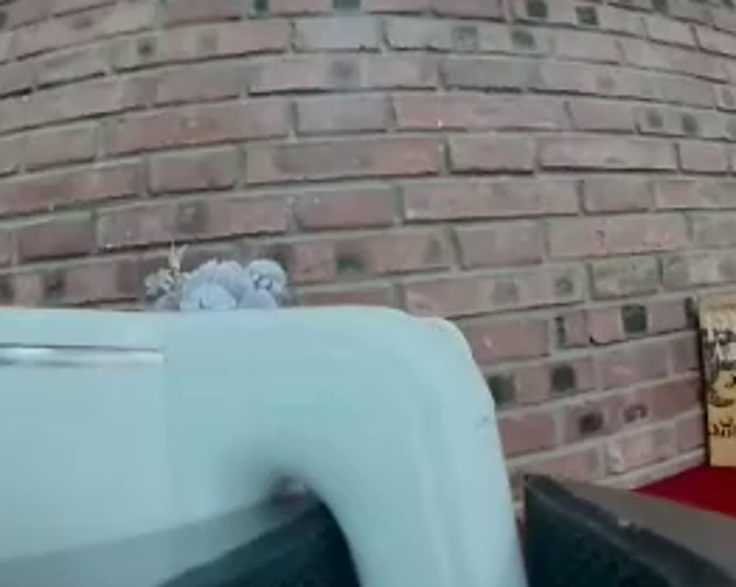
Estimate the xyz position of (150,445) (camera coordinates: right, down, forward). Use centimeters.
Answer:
(-4.6, 3.1, 8.4)

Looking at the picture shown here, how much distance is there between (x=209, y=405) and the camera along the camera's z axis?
0.09 m

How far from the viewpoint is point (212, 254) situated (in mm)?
483

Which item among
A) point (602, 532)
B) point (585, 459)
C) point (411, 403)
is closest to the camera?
point (602, 532)

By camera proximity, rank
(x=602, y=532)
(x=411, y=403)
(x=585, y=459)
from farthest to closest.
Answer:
(x=585, y=459) → (x=411, y=403) → (x=602, y=532)

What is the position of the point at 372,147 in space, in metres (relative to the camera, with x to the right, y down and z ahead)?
(0.002, -0.175, 0.495)

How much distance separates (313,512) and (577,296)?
491 millimetres

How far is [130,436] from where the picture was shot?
0.08 m

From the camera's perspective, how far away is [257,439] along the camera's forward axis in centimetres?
8.5

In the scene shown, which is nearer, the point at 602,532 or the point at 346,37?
the point at 602,532

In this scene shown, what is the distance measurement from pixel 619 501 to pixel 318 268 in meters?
0.44

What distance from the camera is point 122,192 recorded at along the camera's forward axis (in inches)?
19.05

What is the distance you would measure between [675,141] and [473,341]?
1.452 ft

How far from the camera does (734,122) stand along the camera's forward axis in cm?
51.7

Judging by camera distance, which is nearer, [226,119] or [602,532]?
[602,532]

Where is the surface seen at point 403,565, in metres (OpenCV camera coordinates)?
(0.005, 0.053, 0.075)

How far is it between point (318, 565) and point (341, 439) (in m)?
0.03

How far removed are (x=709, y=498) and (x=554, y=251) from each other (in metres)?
0.37

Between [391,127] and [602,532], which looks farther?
[391,127]

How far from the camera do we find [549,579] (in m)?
0.07

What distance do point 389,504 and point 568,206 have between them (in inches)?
20.23

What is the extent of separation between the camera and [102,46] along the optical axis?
0.49m

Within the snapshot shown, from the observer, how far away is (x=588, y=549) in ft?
0.20
